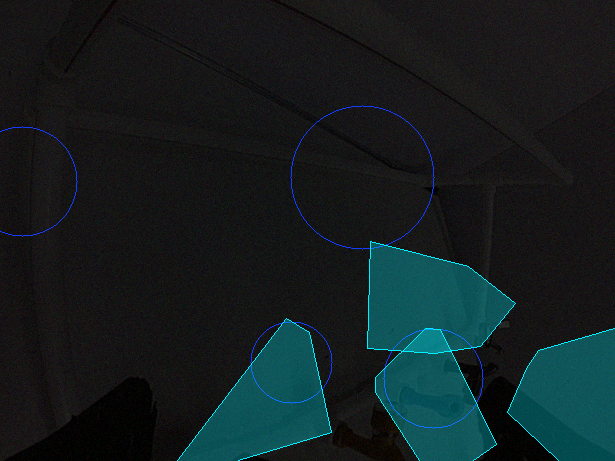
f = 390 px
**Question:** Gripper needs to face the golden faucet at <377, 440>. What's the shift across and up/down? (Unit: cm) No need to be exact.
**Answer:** 6 centimetres to the right / 30 centimetres down.

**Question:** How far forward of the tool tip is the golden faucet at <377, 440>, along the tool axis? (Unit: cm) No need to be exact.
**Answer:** 16 centimetres.

